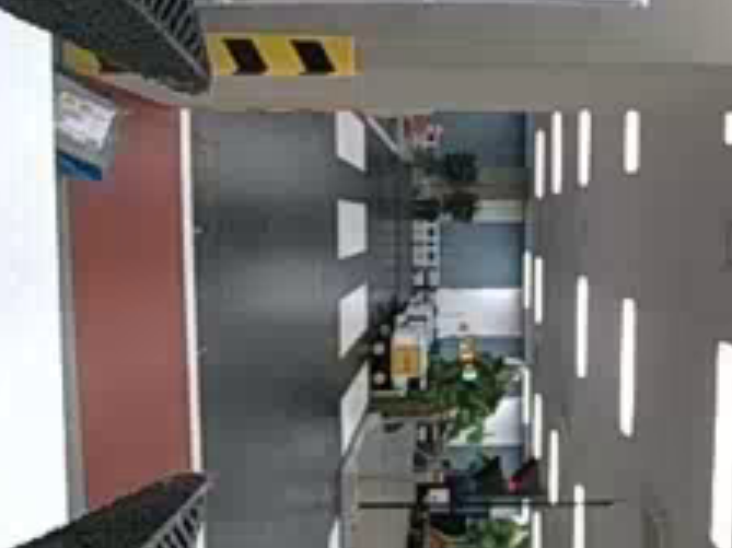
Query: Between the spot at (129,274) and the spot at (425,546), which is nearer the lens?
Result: The spot at (129,274).
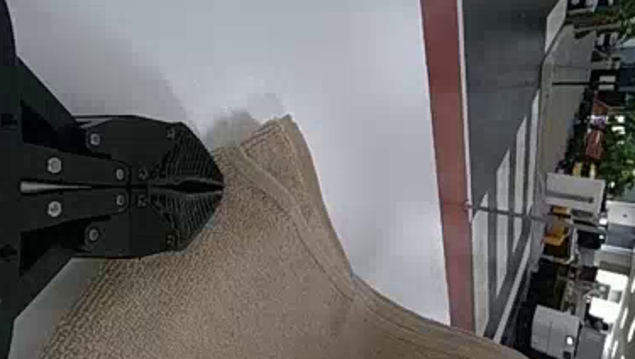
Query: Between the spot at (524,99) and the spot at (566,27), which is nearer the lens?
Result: The spot at (524,99).
